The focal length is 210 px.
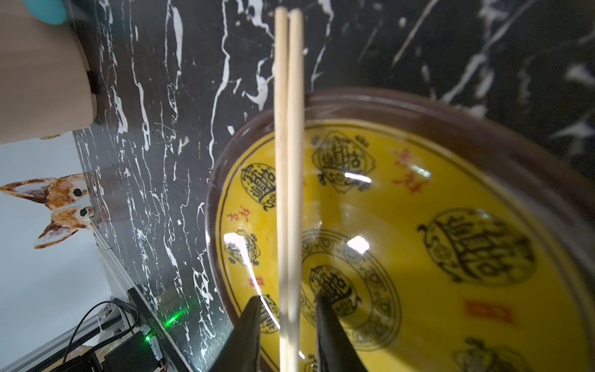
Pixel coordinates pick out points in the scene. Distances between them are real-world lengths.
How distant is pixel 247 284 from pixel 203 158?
7.6 cm

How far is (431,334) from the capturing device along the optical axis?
7.0cm

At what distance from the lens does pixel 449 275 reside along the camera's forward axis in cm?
6.2

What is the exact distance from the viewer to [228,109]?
10.7cm

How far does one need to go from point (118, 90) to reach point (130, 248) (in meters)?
0.23

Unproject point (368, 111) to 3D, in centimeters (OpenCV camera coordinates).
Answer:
(2.2, -2.0, 5.8)

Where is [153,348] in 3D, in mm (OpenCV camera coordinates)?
(-216, 237, 331)

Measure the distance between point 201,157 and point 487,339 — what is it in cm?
14.7

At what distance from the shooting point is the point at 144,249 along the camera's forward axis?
0.27 metres

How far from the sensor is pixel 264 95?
3.56 inches

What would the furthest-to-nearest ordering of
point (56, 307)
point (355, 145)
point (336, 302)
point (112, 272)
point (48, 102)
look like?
point (56, 307), point (112, 272), point (48, 102), point (336, 302), point (355, 145)

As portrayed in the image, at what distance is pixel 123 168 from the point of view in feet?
0.77

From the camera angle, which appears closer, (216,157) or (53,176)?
(216,157)

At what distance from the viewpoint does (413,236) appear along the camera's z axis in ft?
0.21

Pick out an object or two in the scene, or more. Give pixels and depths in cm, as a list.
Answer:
- yellow plate (418, 258): 6.6 cm

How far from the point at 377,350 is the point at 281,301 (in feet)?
0.14

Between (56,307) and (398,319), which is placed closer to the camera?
(398,319)

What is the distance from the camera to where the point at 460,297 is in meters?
0.06
